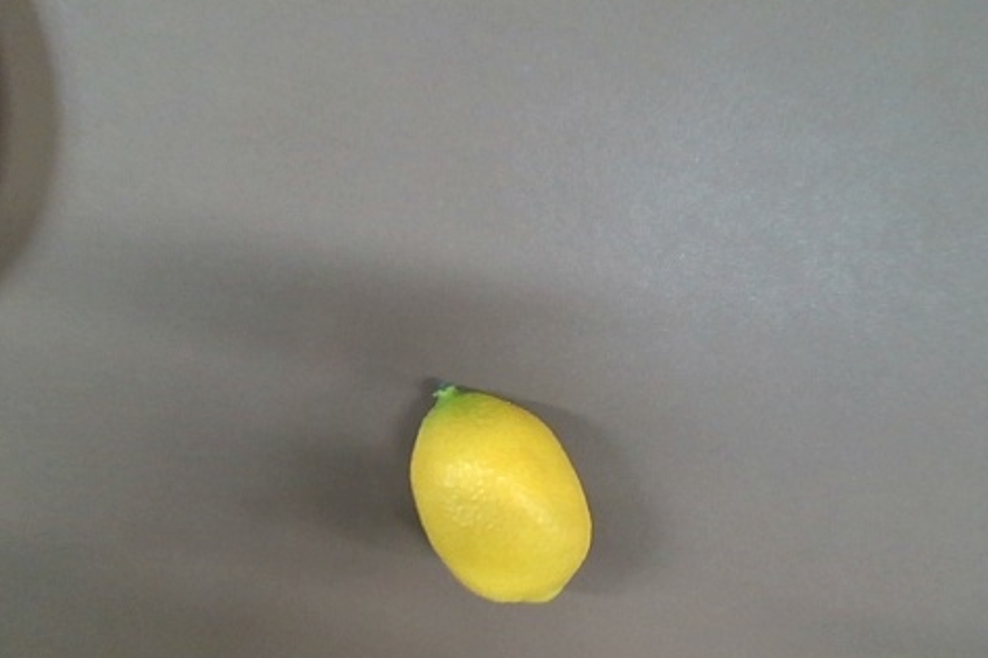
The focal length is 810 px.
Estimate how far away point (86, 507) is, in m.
0.376
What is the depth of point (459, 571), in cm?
30.7
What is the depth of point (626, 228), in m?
0.324
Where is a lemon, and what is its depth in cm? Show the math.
Location: (497, 498)
Endpoints: (436, 389), (555, 597)
Apparent span = √((555 − 436)² + (597 − 389)²) = 240 px
Physical span ≈ 9.4 cm
Distance = focal length × physical span / apparent span = 810 × 9.4 / 240 = 31.7 cm
